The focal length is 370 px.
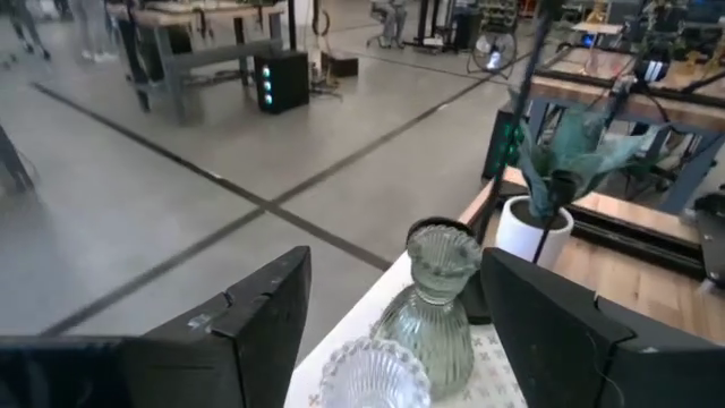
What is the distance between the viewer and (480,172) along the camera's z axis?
228.3 centimetres

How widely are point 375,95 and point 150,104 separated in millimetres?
1904

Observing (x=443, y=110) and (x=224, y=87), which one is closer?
(x=443, y=110)

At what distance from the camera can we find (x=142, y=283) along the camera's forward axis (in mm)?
1465

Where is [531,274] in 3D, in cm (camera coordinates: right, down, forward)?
(3.8, 1.5, 8.3)

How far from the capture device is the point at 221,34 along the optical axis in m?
3.14

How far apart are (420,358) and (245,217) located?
175.8cm

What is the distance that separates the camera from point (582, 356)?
0.06m

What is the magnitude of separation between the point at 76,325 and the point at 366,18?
15.017 feet

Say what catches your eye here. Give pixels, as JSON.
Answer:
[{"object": "greenish glass holder", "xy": [436, 312]}]

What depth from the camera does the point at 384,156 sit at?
7.887ft

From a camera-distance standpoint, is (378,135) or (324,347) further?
(378,135)

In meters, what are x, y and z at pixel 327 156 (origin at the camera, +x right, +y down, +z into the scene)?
(-0.241, -0.325, 2.379)

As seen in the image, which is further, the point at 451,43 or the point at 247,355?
the point at 451,43

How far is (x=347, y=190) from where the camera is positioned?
206.4 centimetres

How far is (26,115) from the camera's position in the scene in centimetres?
269.4

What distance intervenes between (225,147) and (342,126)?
0.86 meters

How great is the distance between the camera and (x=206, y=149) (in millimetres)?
2403
